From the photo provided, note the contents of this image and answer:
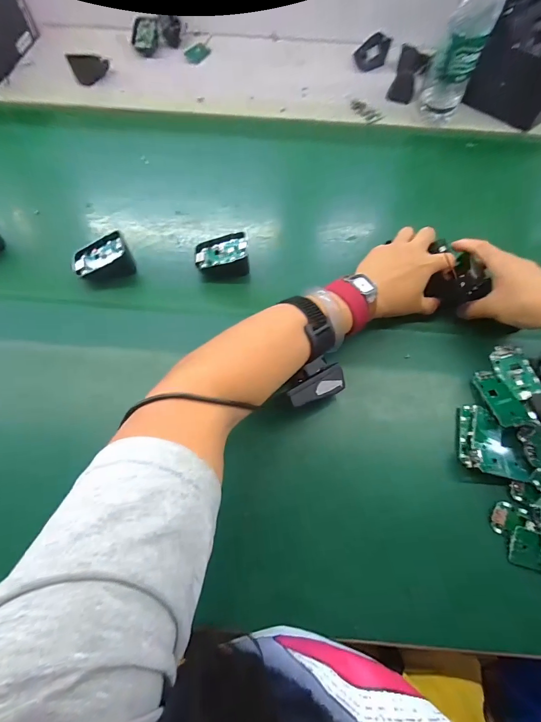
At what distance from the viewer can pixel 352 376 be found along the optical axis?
37.9cm

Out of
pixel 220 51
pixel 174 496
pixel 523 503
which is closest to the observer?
pixel 174 496

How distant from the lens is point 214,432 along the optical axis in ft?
0.759

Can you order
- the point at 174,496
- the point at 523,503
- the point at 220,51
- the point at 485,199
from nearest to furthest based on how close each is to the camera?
the point at 174,496 < the point at 523,503 < the point at 220,51 < the point at 485,199

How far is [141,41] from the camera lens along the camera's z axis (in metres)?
0.654

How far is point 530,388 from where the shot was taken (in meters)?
0.346

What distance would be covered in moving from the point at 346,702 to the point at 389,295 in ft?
1.040

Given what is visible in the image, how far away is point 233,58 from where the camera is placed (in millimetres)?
664

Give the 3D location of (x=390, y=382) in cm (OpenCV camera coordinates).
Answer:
(13.5, 2.4, 37.5)

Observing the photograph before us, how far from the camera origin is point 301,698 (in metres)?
0.179

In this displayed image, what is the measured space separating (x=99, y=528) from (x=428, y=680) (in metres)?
0.418

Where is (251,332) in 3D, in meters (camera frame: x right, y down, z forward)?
(-0.015, -0.023, 0.273)

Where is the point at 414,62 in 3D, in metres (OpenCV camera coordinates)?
(0.265, -0.548, 0.615)

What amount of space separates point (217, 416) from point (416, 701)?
0.200 m

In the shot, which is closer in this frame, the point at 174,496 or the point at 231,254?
the point at 174,496

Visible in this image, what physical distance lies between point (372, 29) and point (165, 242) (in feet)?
1.981

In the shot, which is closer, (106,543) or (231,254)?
(106,543)

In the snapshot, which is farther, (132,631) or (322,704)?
(322,704)

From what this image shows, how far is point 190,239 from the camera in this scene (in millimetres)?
455

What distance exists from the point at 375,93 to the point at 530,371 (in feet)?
1.875

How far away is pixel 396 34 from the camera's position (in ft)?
2.034

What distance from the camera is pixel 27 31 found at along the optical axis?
0.658 metres

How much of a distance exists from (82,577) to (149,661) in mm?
43
